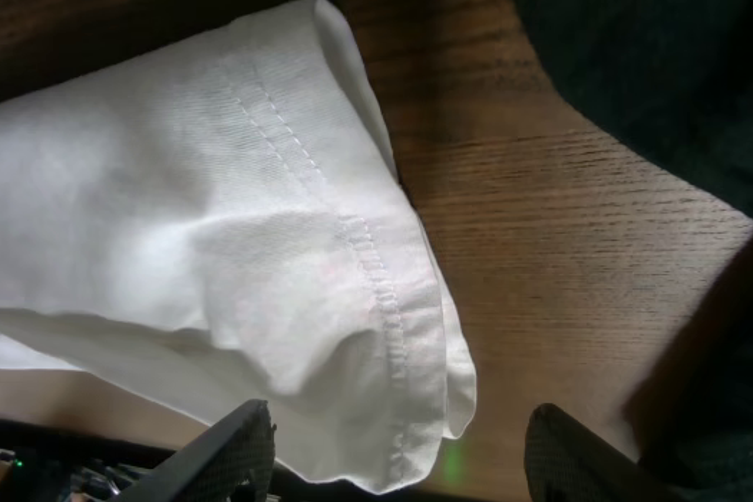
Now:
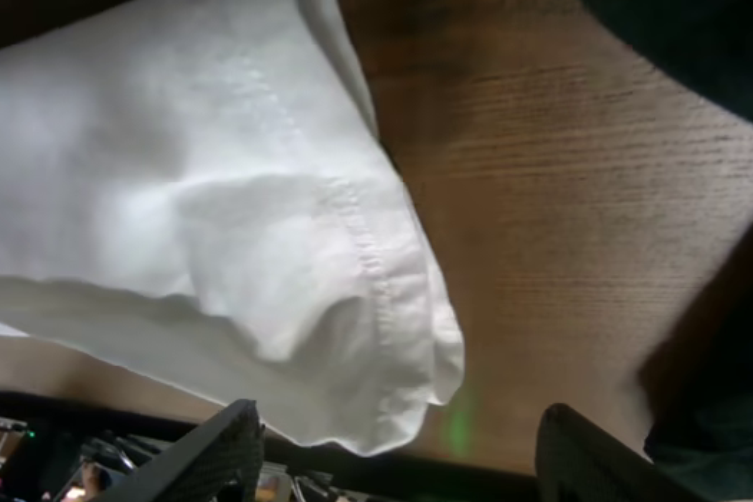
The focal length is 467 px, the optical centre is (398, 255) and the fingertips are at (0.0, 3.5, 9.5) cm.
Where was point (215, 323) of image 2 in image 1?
[227, 356]
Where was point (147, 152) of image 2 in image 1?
[166, 192]
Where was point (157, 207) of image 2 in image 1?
[173, 244]
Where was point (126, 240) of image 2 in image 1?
[140, 275]
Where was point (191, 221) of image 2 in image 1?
[207, 257]
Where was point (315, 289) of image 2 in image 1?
[328, 323]
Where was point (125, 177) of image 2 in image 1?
[143, 215]
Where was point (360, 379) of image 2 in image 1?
[372, 413]
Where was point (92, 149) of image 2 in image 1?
[112, 189]
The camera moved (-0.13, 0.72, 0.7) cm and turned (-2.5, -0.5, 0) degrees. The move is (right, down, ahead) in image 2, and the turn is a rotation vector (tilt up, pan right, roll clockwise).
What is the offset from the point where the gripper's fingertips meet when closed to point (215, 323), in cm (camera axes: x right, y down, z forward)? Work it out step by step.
Same point in image 1: (227, 356)
Lens distortion: too large to triangulate
Estimated depth ≈ 16.9 cm
Right of the camera = (x - centre x) · depth / focal length = (215 - 398) · 16.9 / 467 = -6.6 cm
Down from the camera = (y - centre y) · depth / focal length = (323 - 255) · 16.9 / 467 = 2.5 cm
From the fingertips = (right, down, depth) - fingertips = (-6.6, 2.5, 16.9) - (0.0, 3.5, 9.5) = (-6.6, -1.0, 7.4) cm
Is that point where the fingertips would close? no
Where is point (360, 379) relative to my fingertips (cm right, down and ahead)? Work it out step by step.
Same point in image 1: (372, 413)
Lens distortion: too large to triangulate
Estimated depth ≈ 16.5 cm
Right of the camera = (x - centre x) · depth / focal length = (360 - 398) · 16.5 / 467 = -1.3 cm
Down from the camera = (y - centre y) · depth / focal length = (379 - 255) · 16.5 / 467 = 4.4 cm
From the fingertips = (right, down, depth) - fingertips = (-1.3, 4.4, 16.5) - (0.0, 3.5, 9.5) = (-1.3, 0.9, 7.0) cm
Is that point where the fingertips would close? no
